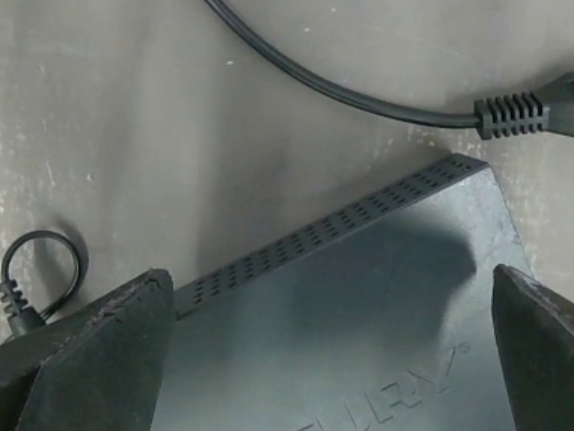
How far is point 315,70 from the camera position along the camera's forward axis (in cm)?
16.5

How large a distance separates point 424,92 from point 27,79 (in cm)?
10.9

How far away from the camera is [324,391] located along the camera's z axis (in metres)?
0.158

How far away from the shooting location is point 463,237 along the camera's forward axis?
0.152m

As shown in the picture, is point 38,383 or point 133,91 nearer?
point 38,383

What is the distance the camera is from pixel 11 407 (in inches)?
3.14

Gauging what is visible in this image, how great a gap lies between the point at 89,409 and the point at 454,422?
0.106 meters

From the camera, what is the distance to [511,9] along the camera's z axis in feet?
0.546

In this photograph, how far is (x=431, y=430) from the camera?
6.49 inches

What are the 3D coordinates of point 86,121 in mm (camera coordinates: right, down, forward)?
(-54, -25, 162)

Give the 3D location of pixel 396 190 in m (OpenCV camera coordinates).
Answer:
(0.031, -0.007, 0.164)

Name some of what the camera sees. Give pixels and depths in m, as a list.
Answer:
- box [335,342]: 0.155 m

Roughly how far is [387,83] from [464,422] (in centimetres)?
10.0

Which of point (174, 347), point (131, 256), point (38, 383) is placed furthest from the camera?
point (131, 256)

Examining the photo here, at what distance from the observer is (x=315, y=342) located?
15.4 centimetres

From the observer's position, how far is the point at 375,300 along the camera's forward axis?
15.3 centimetres

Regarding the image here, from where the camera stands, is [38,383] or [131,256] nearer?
[38,383]

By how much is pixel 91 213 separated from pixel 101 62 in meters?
0.041
